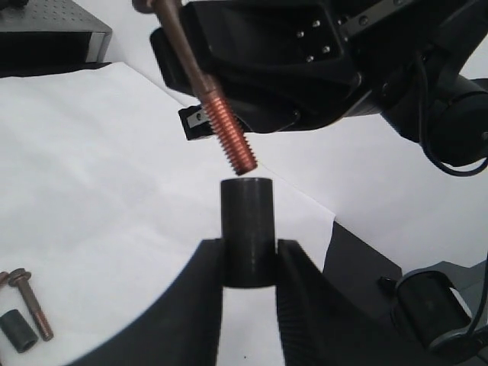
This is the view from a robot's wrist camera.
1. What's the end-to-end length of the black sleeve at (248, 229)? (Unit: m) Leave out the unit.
0.034
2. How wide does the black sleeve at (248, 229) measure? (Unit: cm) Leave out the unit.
1.7
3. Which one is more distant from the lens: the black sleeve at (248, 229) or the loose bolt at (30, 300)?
loose bolt
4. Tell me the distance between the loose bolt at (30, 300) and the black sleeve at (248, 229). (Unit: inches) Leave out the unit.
12.7
